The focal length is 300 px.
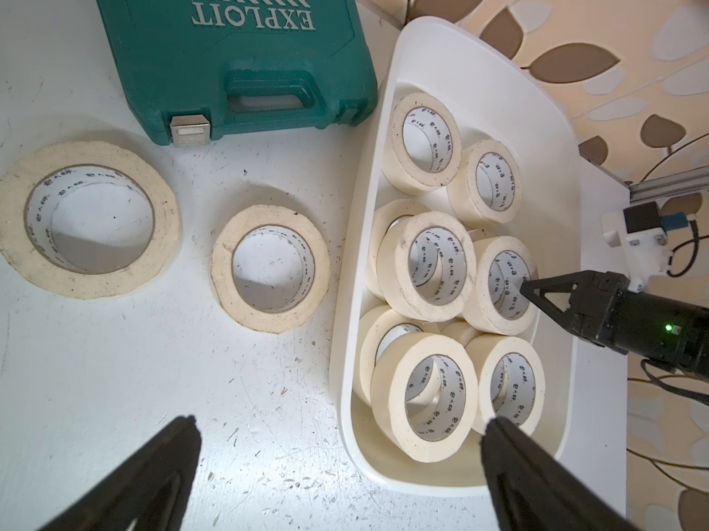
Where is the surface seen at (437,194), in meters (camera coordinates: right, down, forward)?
(0.114, -0.093, 0.421)

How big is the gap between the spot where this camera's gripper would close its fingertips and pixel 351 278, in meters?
0.179

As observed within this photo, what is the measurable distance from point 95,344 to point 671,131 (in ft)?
2.940

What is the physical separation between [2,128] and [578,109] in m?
0.775

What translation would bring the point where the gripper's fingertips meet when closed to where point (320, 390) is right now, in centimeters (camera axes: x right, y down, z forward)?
(-3.4, 7.9, 23.0)

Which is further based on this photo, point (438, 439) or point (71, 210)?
point (438, 439)

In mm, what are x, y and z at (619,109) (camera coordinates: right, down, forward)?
(461, -255, 538)

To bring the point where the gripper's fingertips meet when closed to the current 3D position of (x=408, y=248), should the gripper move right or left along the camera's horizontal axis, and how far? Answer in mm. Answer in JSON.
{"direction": "right", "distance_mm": 58}

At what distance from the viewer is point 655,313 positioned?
29.0 cm

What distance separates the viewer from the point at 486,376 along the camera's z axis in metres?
0.337

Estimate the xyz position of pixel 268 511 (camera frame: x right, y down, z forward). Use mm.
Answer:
(-86, 229, 292)

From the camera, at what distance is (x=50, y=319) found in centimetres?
22.8

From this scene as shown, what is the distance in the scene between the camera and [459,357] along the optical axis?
1.059 feet

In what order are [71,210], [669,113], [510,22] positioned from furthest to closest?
[669,113], [510,22], [71,210]

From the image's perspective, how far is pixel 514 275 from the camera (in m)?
0.395

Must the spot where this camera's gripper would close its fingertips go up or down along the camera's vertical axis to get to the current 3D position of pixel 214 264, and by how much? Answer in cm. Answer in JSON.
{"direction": "up", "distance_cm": 5.1}

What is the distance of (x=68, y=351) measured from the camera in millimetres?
232

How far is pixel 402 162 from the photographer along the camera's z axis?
35.5 cm

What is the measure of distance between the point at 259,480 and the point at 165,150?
315 mm

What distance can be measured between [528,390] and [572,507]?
1.225 feet

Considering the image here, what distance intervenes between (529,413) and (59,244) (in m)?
0.506

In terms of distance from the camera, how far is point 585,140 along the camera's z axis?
0.613m

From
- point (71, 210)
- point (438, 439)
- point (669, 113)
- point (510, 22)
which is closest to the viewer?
point (71, 210)

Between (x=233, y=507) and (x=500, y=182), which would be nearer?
(x=233, y=507)

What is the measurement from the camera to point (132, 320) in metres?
0.253

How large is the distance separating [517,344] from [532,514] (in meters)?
0.326

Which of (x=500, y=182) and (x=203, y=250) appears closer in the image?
(x=203, y=250)
